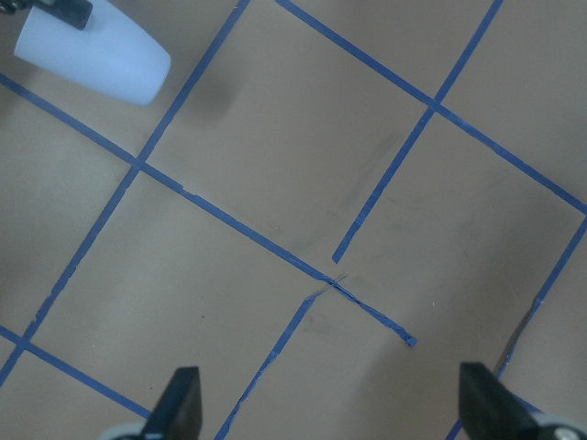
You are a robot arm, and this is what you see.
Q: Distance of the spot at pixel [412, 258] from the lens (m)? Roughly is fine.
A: 0.50 metres
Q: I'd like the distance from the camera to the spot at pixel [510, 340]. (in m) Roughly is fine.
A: 0.52 metres
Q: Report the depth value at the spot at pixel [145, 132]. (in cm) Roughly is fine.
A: 47 centimetres
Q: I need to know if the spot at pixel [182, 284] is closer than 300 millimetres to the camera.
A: nope
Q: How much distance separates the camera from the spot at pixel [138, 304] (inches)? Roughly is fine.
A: 19 inches
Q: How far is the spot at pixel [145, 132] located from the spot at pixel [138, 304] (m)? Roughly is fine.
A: 0.19 metres
